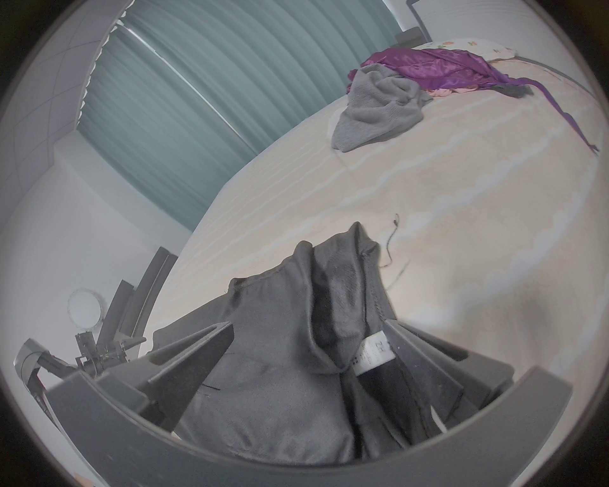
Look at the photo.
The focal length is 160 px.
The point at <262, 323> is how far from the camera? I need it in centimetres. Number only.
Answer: 15.8
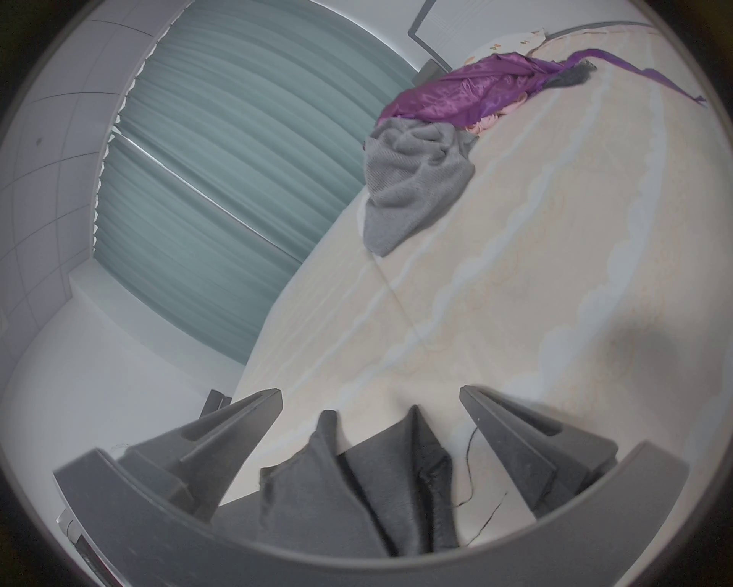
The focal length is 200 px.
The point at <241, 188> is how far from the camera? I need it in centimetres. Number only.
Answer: 123.2
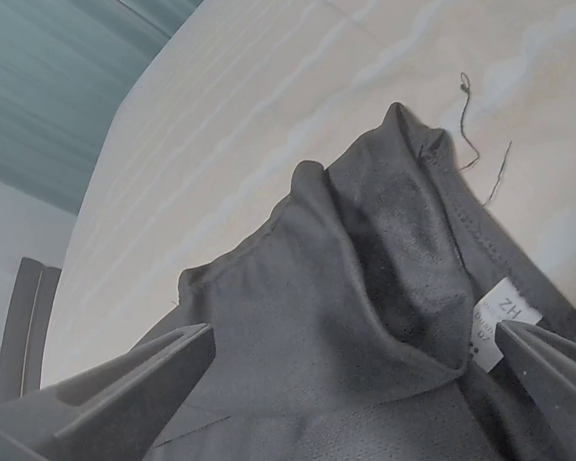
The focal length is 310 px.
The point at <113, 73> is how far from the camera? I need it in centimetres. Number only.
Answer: 147.4
